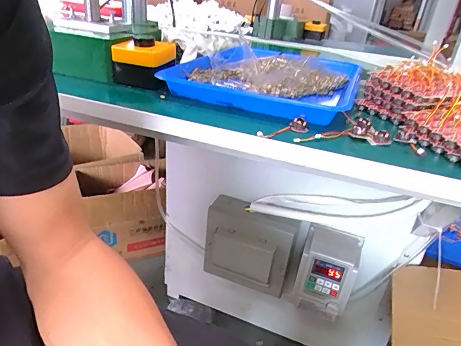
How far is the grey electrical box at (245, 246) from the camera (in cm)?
78.3
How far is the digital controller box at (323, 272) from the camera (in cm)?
73.4
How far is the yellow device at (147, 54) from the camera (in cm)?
49.4
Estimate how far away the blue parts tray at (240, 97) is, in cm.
55.8
